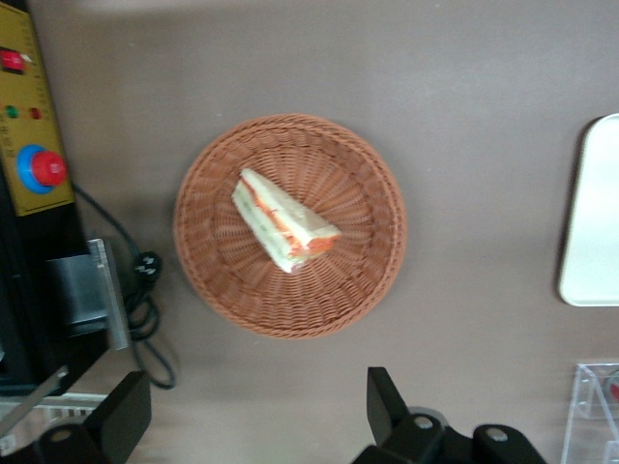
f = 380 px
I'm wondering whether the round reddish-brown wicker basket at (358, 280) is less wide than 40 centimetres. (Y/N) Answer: Y
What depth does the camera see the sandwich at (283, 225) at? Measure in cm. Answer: 44.6 centimetres
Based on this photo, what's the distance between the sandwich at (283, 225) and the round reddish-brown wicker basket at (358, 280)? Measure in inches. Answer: 5.5 inches
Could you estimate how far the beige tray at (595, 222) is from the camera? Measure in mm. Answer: 508 millimetres
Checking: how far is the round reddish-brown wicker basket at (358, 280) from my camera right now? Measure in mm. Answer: 514 millimetres
